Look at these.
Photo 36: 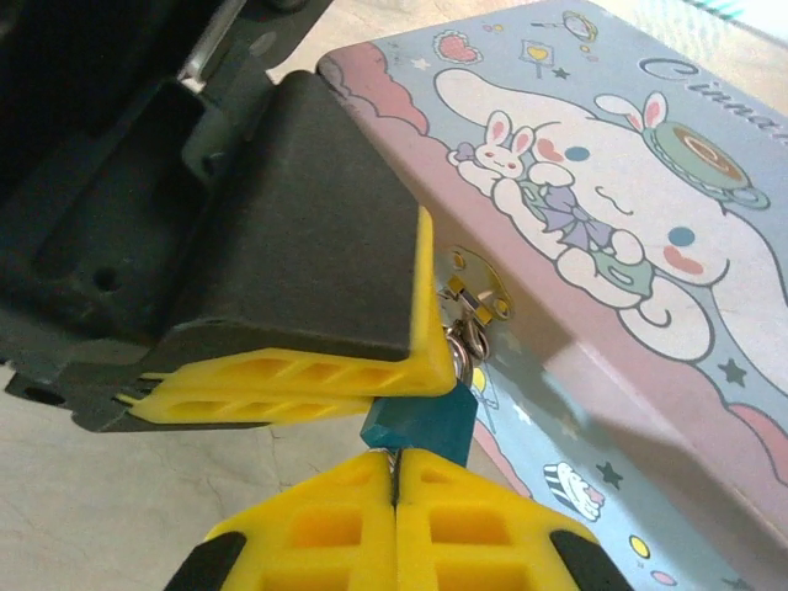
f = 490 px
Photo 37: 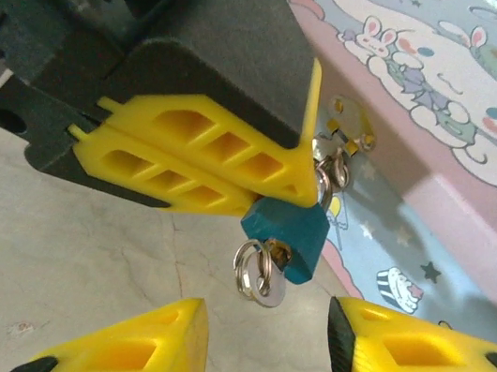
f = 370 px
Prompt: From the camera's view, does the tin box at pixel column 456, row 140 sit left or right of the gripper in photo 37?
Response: Right.

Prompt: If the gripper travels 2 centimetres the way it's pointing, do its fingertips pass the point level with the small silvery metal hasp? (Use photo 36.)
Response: No.

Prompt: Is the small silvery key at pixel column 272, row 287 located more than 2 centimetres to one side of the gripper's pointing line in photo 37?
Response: No.

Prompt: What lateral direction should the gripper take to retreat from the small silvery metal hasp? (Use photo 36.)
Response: Left.

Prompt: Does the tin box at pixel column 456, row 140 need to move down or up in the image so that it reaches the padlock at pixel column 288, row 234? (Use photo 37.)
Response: Down.

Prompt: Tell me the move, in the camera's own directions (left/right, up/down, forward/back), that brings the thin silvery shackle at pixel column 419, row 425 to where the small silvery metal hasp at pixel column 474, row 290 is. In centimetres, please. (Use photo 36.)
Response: Right: 1.5 centimetres, up: 2.8 centimetres and forward: 1.9 centimetres.

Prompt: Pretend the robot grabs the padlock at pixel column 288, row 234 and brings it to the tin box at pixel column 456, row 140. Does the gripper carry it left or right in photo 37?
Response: Right.

